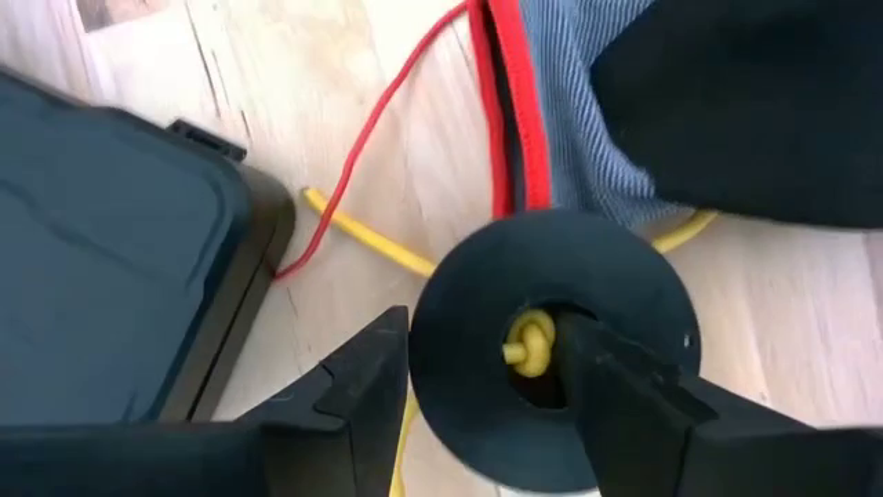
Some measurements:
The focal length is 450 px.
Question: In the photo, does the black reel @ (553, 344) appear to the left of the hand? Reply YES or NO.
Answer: NO

